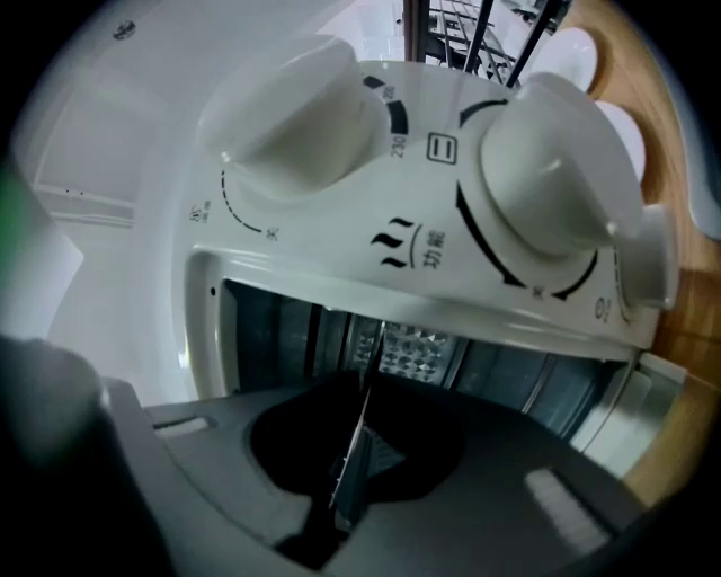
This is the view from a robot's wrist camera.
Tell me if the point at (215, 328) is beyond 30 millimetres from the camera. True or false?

true

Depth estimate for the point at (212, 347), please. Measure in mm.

about 55 millimetres

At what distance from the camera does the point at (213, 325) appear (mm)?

about 54 millimetres

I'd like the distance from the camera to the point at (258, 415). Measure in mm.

about 39 millimetres

